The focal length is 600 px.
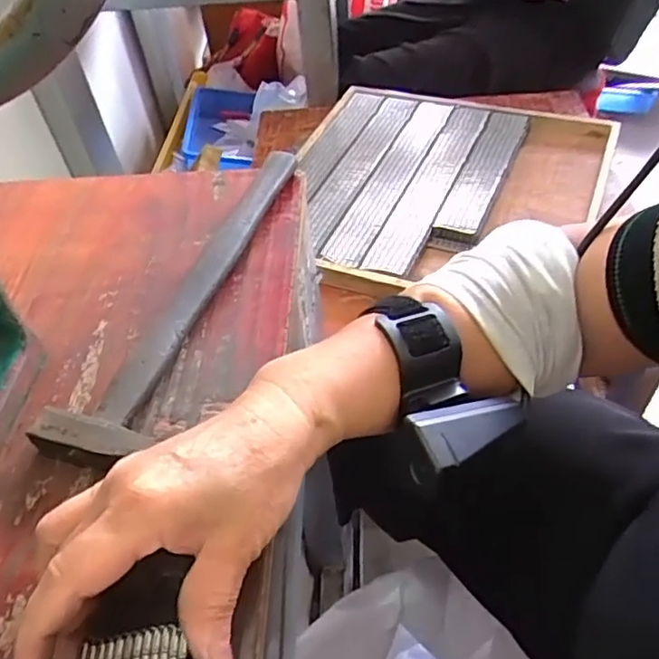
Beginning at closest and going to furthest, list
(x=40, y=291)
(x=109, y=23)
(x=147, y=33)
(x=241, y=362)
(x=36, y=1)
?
1. (x=36, y=1)
2. (x=241, y=362)
3. (x=40, y=291)
4. (x=109, y=23)
5. (x=147, y=33)

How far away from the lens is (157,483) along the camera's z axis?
8.83 inches

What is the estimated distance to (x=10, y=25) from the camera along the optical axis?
28.2 centimetres

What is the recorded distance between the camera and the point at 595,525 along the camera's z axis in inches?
17.83

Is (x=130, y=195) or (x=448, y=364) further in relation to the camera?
(x=130, y=195)

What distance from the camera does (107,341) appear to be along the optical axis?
372mm

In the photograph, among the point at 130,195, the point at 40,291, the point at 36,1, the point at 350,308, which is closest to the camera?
the point at 36,1

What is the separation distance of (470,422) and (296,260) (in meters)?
0.186

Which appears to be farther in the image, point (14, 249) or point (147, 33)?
point (147, 33)

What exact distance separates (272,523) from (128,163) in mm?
1574

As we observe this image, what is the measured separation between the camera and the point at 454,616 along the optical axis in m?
0.648

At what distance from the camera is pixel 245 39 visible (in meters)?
1.836

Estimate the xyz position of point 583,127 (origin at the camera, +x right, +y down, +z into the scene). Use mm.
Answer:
(360, -287, 857)

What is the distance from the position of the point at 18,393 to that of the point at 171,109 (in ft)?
4.592

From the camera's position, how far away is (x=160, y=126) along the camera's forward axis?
1583 mm

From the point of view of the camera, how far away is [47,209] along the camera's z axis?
0.471 metres

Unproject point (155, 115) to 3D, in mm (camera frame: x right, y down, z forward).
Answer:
(-443, -545, 1537)

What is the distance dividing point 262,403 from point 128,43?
4.207ft

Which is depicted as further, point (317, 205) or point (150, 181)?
point (317, 205)

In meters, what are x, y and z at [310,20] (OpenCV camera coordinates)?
(-0.028, -0.466, 0.911)

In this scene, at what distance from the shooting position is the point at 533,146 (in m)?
0.846

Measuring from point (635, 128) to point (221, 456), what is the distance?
6.395ft
